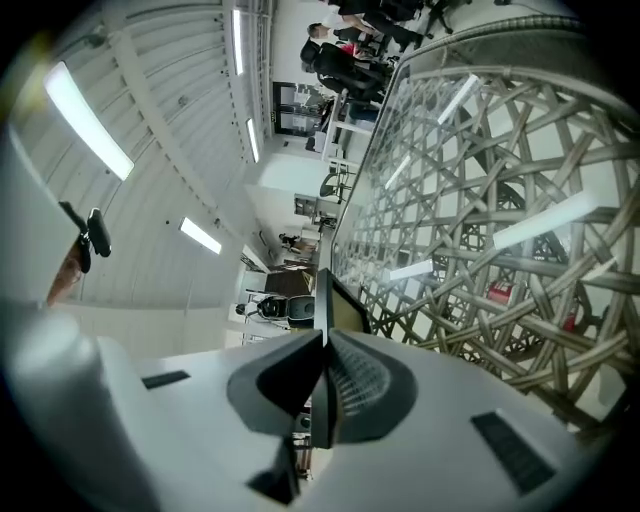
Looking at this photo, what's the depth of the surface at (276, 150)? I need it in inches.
Looks like 163.6 in.

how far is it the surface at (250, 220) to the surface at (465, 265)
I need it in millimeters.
I'd say 5490 mm.

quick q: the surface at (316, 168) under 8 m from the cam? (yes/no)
yes

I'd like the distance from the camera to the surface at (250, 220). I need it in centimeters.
475.4 cm from the camera.

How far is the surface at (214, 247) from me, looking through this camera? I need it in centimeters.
It's 239.8 cm away.

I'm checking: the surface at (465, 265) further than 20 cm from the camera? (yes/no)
no

